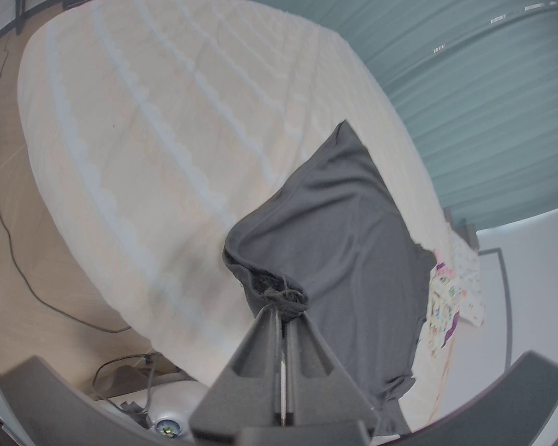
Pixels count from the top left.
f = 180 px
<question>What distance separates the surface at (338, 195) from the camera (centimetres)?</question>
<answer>The camera is 26.1 centimetres from the surface at (338, 195).</answer>
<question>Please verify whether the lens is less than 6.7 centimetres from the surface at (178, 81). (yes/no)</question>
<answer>no</answer>
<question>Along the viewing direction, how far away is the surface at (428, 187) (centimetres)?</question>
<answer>Close to 89.4 centimetres.</answer>
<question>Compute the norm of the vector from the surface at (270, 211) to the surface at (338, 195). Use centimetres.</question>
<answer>Approximately 13.0 centimetres.</answer>
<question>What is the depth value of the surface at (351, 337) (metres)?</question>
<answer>It's roughly 0.224 metres from the lens.</answer>
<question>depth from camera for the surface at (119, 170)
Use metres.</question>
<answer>Estimated at 0.115 metres.</answer>
